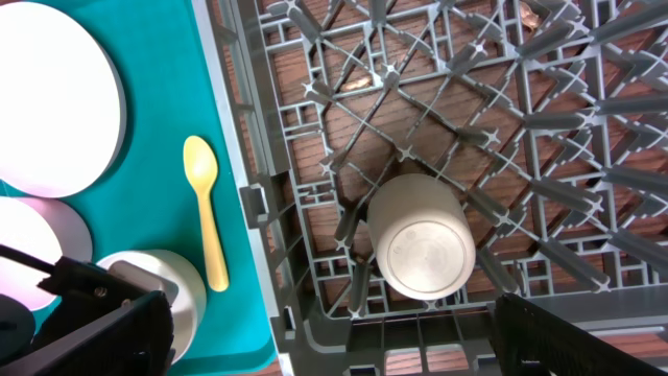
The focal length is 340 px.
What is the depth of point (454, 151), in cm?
29.3
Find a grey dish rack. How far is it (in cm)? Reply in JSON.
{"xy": [339, 330], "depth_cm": 30.7}
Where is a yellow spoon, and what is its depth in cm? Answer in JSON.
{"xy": [200, 163], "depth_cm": 32.4}
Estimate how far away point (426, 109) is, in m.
0.282
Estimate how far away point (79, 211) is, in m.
0.370
